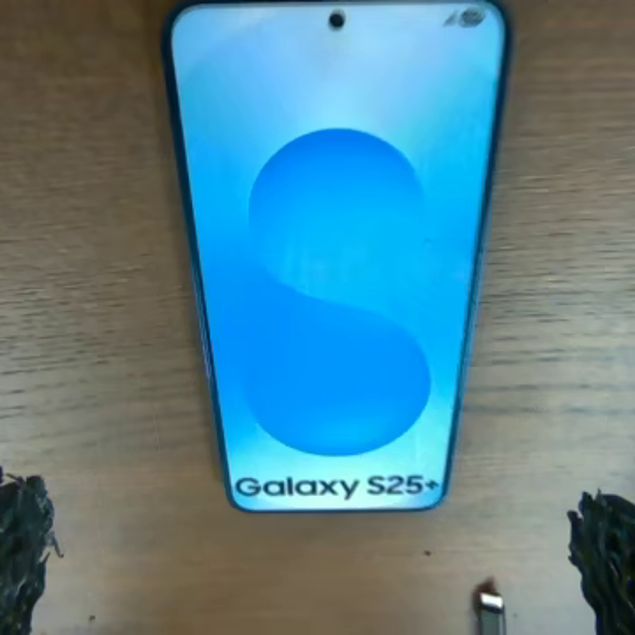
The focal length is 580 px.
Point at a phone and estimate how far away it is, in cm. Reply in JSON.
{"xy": [336, 96], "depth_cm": 12.9}
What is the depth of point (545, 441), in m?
0.195
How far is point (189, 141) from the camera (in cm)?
13.4
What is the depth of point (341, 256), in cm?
14.9
